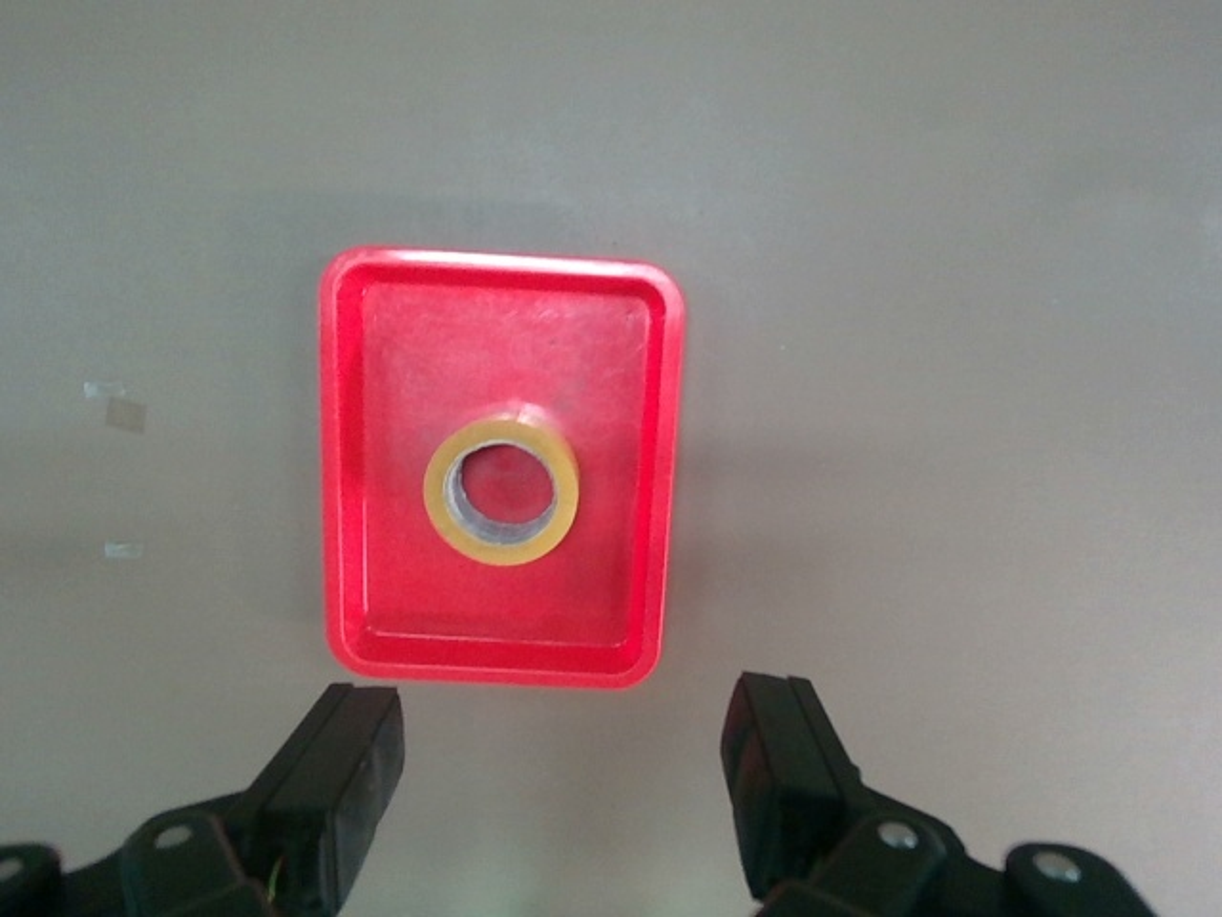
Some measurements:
Q1. Of the two objects the red tray @ <503, 386> and the tape, which is shorter lengthwise in real life?
A1. the tape

Q2. To place the red tray @ <503, 386> at the tape, would a person move it down or up in the picture?
A2. down

